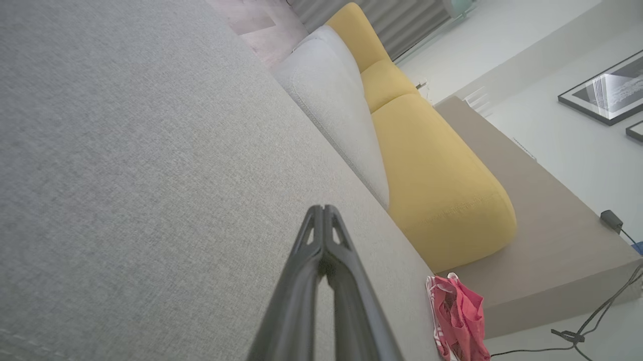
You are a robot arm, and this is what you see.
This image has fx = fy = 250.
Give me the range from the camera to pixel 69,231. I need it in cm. Looks like 12.6 cm.
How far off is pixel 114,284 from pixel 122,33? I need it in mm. Looks like 211 mm.
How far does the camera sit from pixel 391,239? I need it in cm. Estimated at 49.6 cm.
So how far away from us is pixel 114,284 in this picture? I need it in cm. Somewhere near 13.5 cm.
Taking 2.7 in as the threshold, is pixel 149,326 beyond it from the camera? yes
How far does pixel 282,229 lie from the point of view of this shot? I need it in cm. About 24.9 cm.
